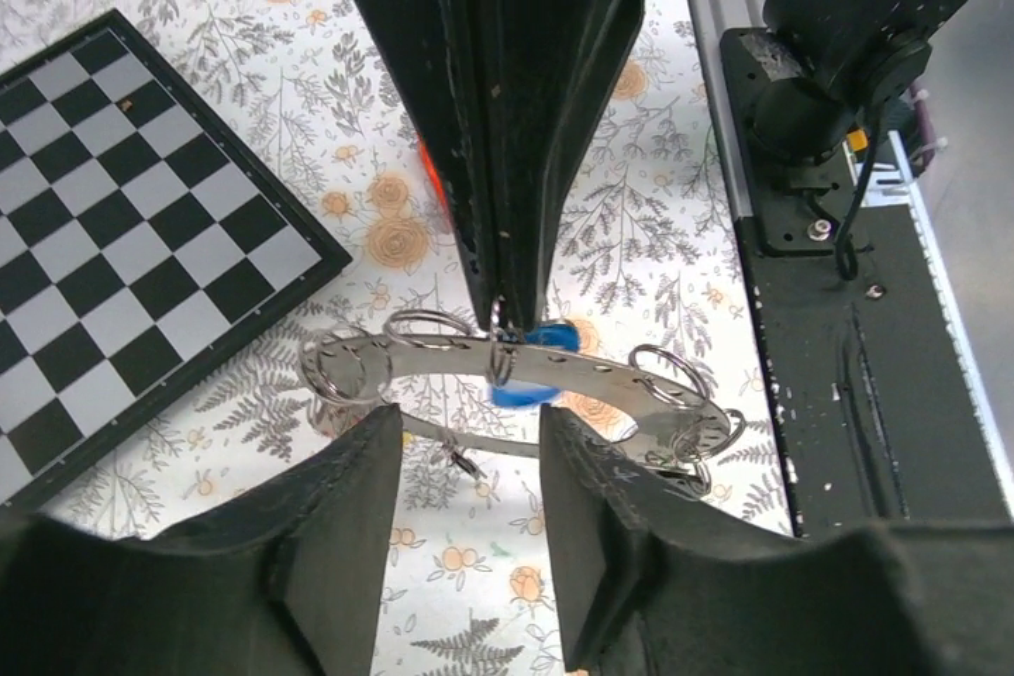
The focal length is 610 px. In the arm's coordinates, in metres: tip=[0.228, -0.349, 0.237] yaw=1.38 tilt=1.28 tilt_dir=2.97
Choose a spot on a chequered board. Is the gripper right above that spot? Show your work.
Chequered board: pixel (90, 240)
Spot straight below the gripper: (488, 528)
Gap right in the image ≈ -0.268 m
Gap up in the image ≈ 0.185 m
Image right, in the arm's axes = (cos(yaw), sin(yaw)) = (cos(1.38), sin(1.38)) = (0.190, 0.982)
Image up, in the arm's axes = (-sin(yaw), cos(yaw)) = (-0.982, 0.190)
Move = gap right × image right + gap up × image up = -0.268 × (0.190, 0.982) + 0.185 × (-0.982, 0.190) = (-0.233, -0.228) m
Goal = tip + move = (0.228, -0.349) + (-0.233, -0.228) = (-0.005, -0.577) m
Length of the move = √((-0.233)² + (-0.228)²) = 0.326 m
Lined up (within 0.02 m)? 0.326 ≥ 0.02, so no
